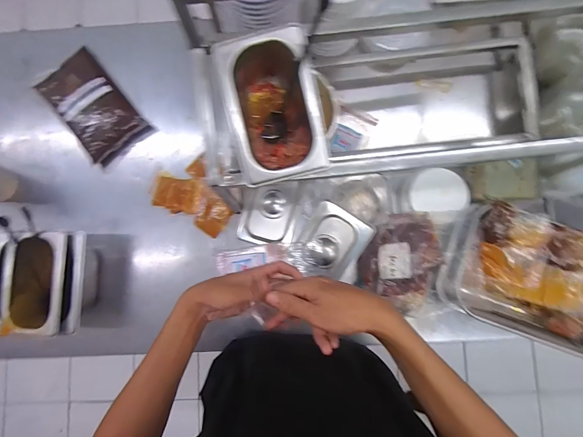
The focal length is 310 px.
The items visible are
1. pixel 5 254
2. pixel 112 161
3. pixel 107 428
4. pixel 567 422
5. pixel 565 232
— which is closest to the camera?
pixel 107 428

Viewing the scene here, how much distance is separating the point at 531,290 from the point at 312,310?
0.43 meters

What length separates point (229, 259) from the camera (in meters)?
0.59

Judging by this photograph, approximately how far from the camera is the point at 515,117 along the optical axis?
668 millimetres

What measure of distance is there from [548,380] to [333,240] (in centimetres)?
146.7

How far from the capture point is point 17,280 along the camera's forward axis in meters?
0.50

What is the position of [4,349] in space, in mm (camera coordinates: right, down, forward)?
(-511, 233, 518)

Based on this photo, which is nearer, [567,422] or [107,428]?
[107,428]

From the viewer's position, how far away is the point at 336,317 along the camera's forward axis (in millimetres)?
347

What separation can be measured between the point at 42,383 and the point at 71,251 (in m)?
1.34

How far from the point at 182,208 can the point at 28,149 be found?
0.37 meters

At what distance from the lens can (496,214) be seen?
582mm

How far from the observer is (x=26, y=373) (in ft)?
4.32

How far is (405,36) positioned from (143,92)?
54.2cm

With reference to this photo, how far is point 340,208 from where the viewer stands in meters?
0.61

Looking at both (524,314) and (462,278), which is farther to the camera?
(524,314)

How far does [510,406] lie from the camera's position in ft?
4.69

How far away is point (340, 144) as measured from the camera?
62.4cm

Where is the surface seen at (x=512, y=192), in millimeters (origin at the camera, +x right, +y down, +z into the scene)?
(399, -45, 601)

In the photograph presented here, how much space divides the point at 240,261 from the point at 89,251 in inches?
11.74

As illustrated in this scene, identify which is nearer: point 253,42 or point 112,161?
point 253,42

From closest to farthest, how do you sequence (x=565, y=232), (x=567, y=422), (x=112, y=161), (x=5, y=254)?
(x=5, y=254)
(x=565, y=232)
(x=112, y=161)
(x=567, y=422)

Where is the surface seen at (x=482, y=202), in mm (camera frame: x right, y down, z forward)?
(348, -29, 601)
